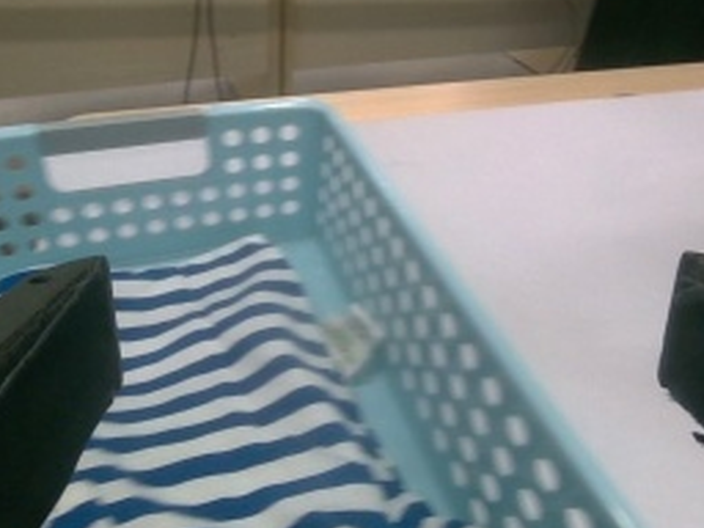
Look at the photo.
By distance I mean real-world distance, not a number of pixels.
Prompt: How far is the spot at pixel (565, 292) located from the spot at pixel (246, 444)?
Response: 21.0 cm.

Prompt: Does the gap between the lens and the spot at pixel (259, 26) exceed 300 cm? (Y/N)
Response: N.

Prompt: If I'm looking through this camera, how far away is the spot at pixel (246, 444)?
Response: 21.2 cm.

